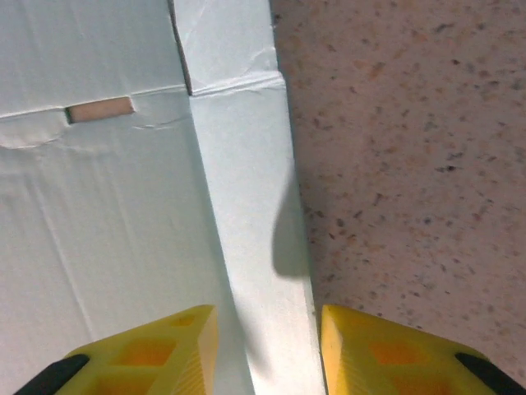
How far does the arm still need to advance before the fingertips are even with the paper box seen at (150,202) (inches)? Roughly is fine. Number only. 1
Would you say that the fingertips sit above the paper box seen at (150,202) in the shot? no
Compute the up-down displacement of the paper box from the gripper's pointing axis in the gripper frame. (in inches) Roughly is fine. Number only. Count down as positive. -1
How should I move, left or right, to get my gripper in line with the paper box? left
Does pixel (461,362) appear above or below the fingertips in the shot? below
